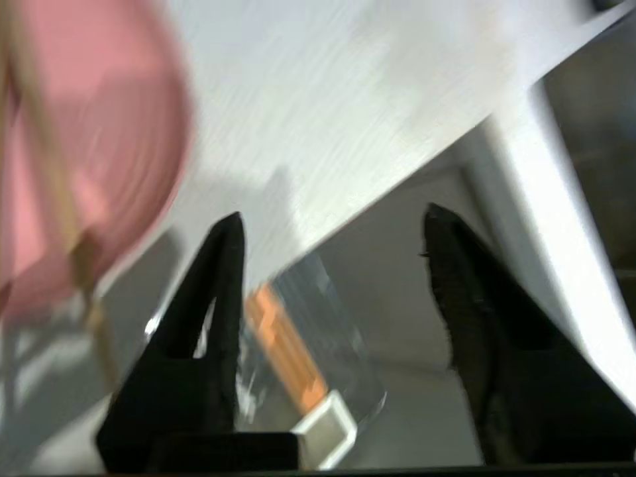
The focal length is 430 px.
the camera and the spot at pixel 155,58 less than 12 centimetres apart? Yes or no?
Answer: No
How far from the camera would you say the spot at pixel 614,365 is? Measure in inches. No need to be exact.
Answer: 19
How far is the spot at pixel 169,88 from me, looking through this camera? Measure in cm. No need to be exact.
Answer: 21
